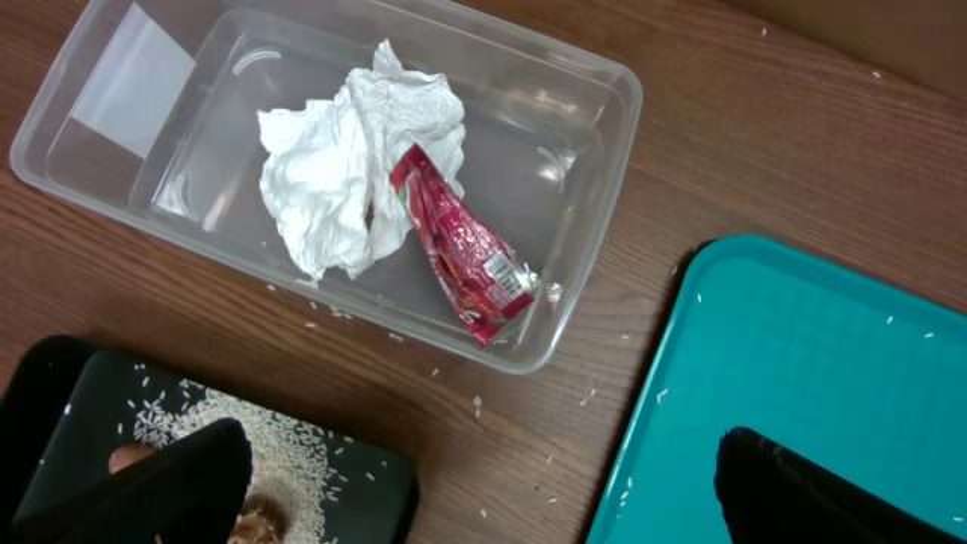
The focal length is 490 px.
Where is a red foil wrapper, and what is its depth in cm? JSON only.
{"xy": [488, 284], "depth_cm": 34.3}
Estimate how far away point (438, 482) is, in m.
0.342
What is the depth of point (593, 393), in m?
0.353
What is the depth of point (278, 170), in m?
0.355
